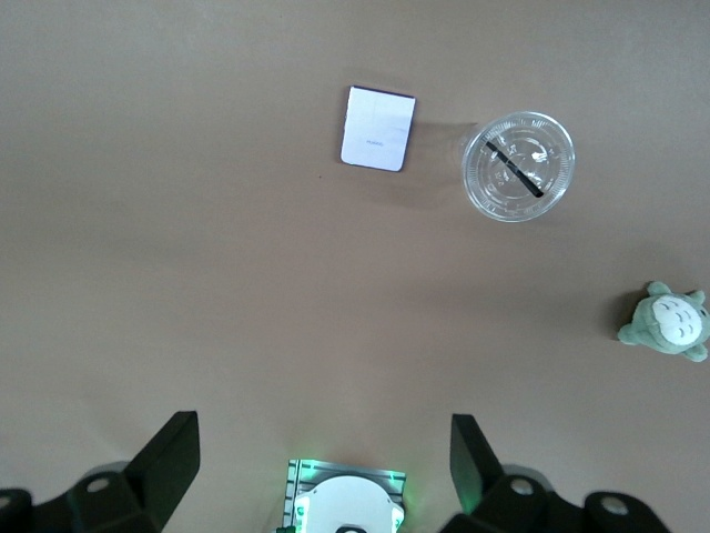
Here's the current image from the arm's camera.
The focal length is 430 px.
Seen from the camera, the grey-green plush at column 668, row 320 lies at a depth of 52 cm.
Subtracting the depth of the surface at column 376, row 212 from that of the surface at column 29, row 373 gives 11 cm.
The camera is separated from the surface at column 259, row 380 by 65 cm.
Of the two, the surface at column 492, row 334 and the surface at column 417, row 140, the farther is the surface at column 492, row 334.
In this image, the depth of the surface at column 129, row 199 is roughly 55 cm.
The estimated distance from the grey-green plush at column 668, row 320 to the surface at column 365, row 343 is 39 cm.
